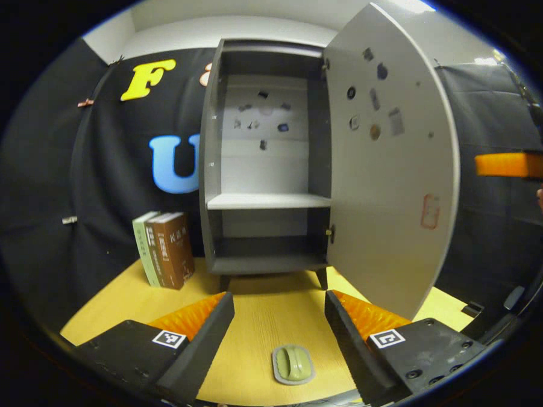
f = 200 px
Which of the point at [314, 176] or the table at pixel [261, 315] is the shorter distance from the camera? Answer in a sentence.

Between the point at [314, 176] and the table at pixel [261, 315], the one that comes first in depth is the table at pixel [261, 315].

